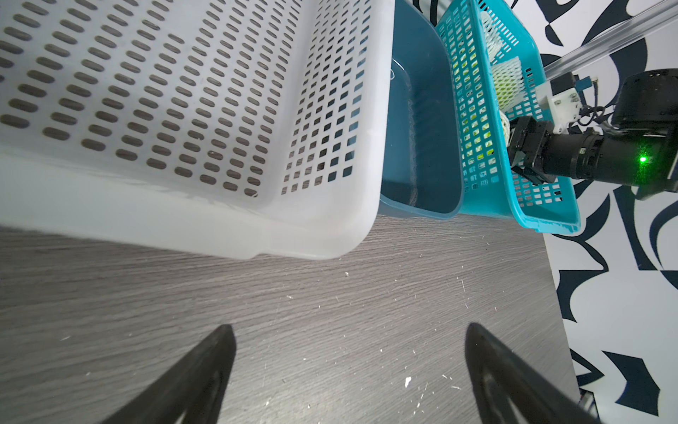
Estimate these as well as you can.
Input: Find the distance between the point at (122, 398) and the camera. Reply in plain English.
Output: About 135 mm.
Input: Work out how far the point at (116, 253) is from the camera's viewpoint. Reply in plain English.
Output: That's 146 mm.
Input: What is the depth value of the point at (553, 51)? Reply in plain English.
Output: Depth: 579 mm.
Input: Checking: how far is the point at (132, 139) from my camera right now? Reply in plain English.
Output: Somewhere near 159 mm.
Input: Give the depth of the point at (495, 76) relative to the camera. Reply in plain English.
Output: The camera is 420 mm from the point at (495, 76).
